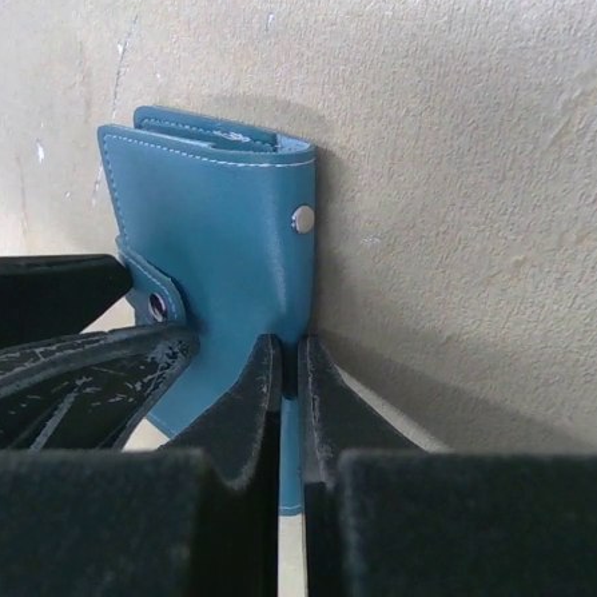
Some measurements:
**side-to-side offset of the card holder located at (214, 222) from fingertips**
0.7 in to the left

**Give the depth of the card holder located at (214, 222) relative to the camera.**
~5.7 in

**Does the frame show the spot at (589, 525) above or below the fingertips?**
below

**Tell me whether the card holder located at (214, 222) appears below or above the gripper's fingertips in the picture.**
above

